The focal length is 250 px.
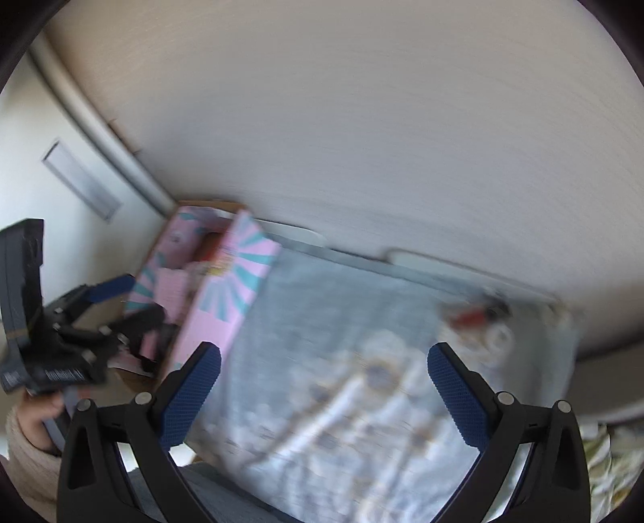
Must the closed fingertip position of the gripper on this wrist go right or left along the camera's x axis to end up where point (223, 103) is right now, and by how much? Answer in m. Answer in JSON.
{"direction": "left", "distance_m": 0.095}

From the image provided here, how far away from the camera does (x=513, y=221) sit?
0.163m

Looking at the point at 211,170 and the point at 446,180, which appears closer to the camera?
the point at 446,180

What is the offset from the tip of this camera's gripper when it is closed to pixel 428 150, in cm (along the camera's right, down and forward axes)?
(7.9, -12.6, 2.2)

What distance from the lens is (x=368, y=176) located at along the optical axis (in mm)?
203

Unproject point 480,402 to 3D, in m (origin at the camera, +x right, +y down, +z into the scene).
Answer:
(0.054, 0.043, 0.061)

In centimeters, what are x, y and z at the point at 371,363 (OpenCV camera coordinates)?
(6.0, 10.5, 26.6)

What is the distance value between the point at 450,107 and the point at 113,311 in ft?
1.948

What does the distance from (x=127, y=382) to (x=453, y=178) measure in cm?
48.9

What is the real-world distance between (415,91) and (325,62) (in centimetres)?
6.4

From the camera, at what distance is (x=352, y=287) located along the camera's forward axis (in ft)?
1.026

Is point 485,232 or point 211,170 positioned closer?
point 485,232

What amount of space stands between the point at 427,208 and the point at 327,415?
0.245 m

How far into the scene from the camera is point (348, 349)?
28.0 cm

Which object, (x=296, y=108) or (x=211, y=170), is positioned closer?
(x=296, y=108)

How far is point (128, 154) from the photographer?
30.9cm

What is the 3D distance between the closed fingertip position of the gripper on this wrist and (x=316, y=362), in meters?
0.169

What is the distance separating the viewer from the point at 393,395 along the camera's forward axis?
24.3 centimetres

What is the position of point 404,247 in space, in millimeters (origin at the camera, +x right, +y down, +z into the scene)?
(100, -29, 276)

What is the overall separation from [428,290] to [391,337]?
7.5 cm

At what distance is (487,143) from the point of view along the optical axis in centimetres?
12.0

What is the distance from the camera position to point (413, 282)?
29.3cm

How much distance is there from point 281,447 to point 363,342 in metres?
0.167

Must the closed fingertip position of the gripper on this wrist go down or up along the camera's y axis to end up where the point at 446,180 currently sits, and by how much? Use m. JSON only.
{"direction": "up", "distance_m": 0.110}

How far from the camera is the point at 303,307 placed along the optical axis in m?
0.317
